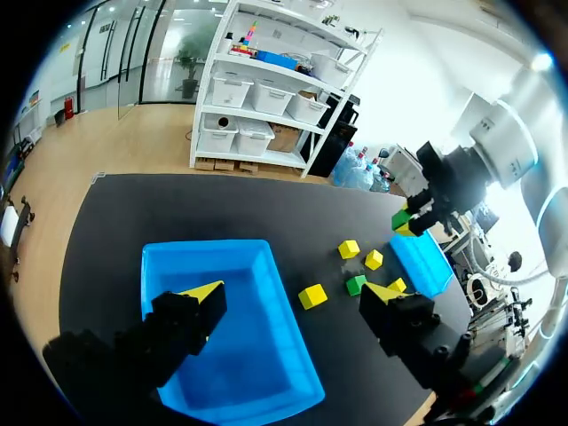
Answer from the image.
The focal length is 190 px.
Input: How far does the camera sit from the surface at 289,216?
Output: 40.6 cm
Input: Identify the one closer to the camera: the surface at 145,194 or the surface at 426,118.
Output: The surface at 145,194
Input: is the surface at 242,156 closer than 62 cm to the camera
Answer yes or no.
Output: No
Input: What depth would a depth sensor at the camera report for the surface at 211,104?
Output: 108.5 cm
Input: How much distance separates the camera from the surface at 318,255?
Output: 36.6 cm
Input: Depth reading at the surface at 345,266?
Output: 37.4 cm
